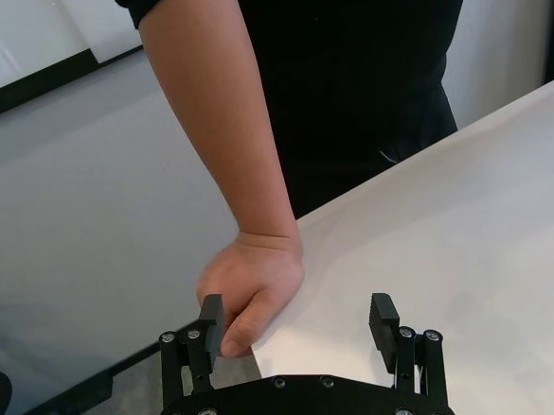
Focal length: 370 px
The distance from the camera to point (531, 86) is 1.57 metres.
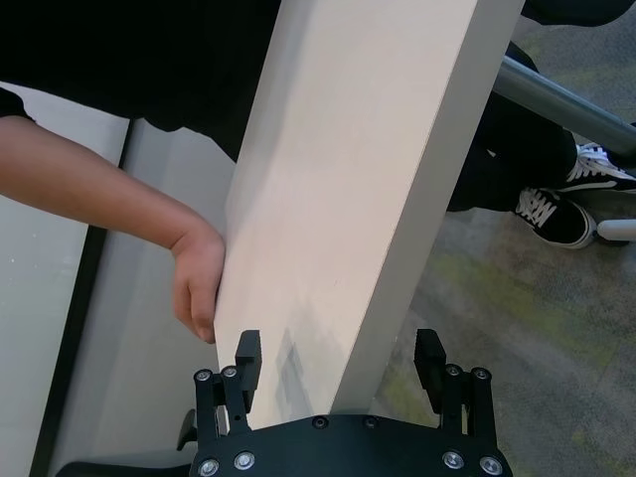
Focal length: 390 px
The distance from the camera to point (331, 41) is 0.22 metres.
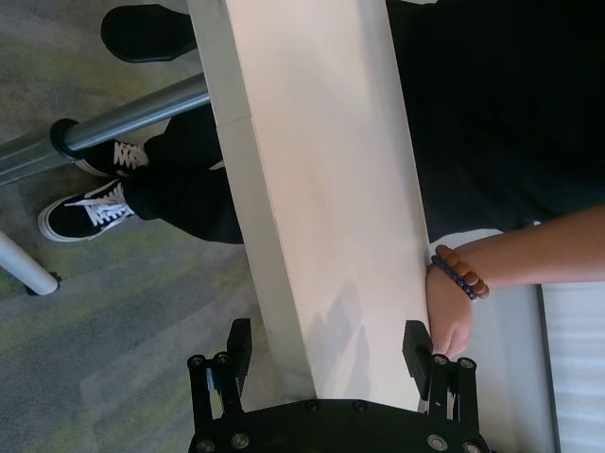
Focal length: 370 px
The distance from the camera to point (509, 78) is 0.43 metres.
